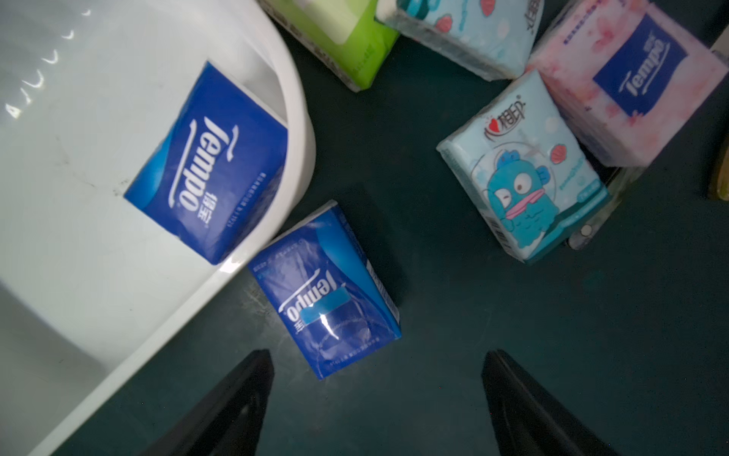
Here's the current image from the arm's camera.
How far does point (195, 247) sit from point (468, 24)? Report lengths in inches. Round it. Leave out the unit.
6
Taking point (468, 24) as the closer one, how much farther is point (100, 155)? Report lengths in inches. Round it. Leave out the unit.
2
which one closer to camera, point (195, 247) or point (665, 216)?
point (195, 247)
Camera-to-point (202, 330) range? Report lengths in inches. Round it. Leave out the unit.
7
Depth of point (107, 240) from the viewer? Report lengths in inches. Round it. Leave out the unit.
6
